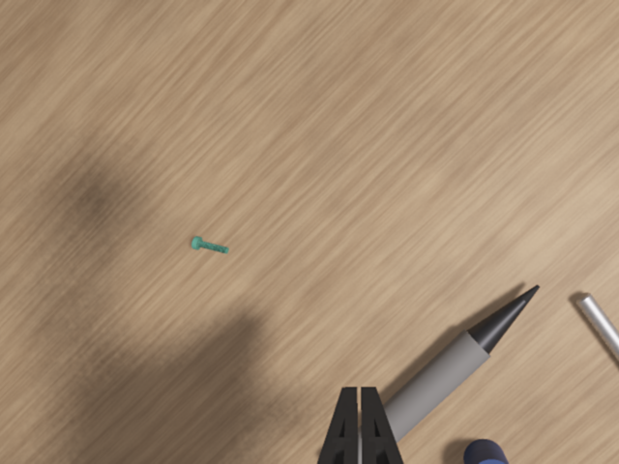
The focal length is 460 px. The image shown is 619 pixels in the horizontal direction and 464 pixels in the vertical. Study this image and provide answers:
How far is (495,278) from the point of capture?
234 millimetres

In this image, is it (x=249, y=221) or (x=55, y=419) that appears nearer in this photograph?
(x=249, y=221)

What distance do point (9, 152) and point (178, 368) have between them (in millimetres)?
163

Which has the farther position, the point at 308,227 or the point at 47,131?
the point at 47,131

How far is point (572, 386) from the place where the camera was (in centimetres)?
22.7

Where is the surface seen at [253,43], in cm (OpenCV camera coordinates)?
(-3.0, -10.5, 26.0)

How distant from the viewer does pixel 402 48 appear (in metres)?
0.24

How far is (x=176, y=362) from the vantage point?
0.27 meters

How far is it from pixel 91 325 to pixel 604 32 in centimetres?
32.3

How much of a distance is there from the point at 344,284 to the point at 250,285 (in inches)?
2.09

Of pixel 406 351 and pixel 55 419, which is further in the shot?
pixel 55 419

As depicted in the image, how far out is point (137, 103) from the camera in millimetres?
274

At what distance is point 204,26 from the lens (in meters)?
0.27

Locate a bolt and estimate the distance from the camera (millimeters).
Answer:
(208,246), 259 millimeters

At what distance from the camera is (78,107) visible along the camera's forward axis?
281 mm

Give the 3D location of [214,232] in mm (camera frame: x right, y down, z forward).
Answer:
(-53, 0, 264)

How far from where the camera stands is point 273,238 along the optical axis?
25.8cm

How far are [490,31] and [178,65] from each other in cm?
17.3

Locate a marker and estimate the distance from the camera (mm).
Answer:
(449, 369), 222 mm
